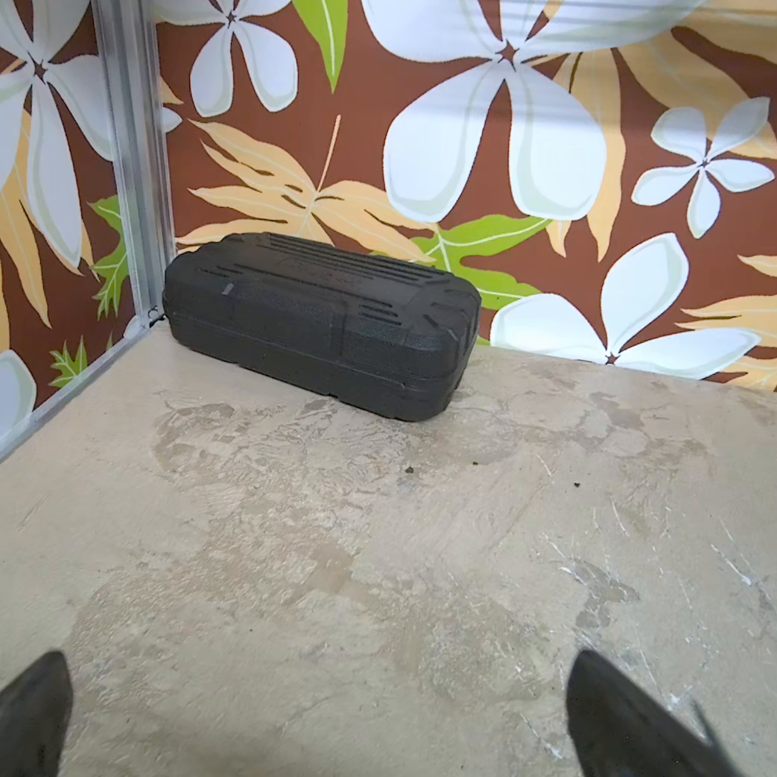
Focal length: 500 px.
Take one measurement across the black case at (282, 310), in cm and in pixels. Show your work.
True span ≈ 23.8 cm
Opposite edges: (165, 280), (467, 357)
Apparent span = √((467 − 165)² + (357 − 280)²) = 312 px
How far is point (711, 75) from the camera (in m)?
0.372
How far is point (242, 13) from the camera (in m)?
0.421
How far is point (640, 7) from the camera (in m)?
0.362
